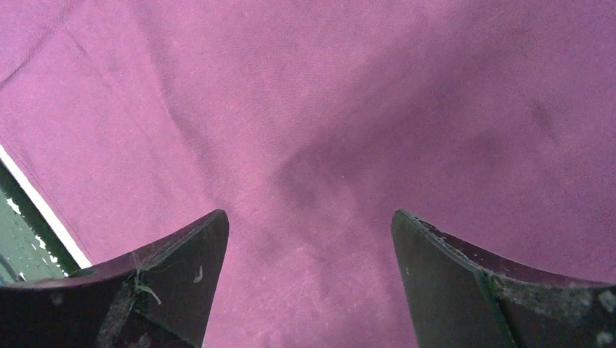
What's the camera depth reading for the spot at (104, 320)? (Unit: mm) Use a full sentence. The estimated depth of the spot at (104, 320) from the camera is 61 millimetres.
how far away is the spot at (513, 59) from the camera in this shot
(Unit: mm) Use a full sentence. The spot at (513, 59) has a depth from the camera of 161 millimetres.
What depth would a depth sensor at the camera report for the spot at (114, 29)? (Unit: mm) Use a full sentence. From where the picture was taken, the spot at (114, 29) is about 201 millimetres away.
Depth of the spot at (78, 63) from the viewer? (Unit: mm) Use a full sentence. The image puts the spot at (78, 63) at a depth of 211 millimetres.
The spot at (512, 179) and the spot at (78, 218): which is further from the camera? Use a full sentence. Of the spot at (512, 179) and the spot at (78, 218), the one farther from the camera is the spot at (78, 218).
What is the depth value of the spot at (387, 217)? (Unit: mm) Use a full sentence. The depth of the spot at (387, 217) is 188 millimetres.
